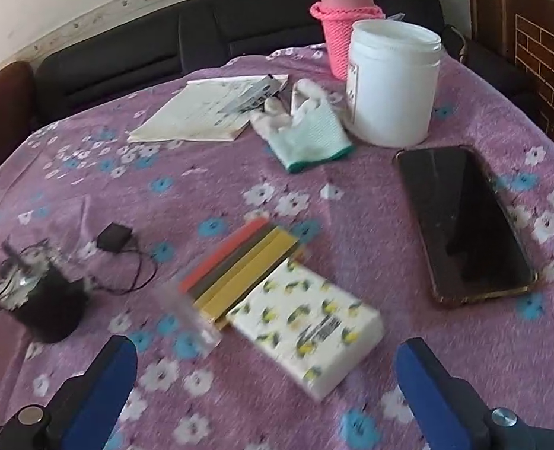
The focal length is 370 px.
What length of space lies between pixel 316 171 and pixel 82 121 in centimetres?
55.3

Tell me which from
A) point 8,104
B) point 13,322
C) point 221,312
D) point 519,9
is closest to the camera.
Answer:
point 221,312

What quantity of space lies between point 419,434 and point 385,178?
8.24 inches

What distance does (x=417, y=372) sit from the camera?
9.3 cm

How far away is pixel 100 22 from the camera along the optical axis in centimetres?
144.1

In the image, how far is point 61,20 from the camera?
141.1 centimetres

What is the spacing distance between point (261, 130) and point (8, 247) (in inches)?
10.87

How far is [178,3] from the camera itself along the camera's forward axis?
4.397ft

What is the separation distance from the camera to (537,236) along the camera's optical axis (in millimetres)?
213

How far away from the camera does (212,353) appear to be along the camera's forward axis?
0.697 feet

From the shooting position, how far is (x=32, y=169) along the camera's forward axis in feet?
1.762

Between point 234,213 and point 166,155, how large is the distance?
0.167 m

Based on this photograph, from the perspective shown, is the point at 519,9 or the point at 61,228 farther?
the point at 519,9

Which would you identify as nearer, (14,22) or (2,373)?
(2,373)

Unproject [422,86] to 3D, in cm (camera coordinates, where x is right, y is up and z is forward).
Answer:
(12.5, 12.0, 28.1)

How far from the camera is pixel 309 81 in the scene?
1.160ft

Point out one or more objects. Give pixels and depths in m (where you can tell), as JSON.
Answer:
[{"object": "white tub", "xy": [394, 86], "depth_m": 0.282}, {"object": "lemon-print tissue pack", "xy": [308, 329], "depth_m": 0.182}, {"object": "white-and-green work glove", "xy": [308, 127], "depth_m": 0.329}, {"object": "phone", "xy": [468, 222], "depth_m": 0.235}, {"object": "pink-sleeved flask", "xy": [346, 21]}]

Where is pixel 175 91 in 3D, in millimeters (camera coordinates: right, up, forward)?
(-177, 238, 598)
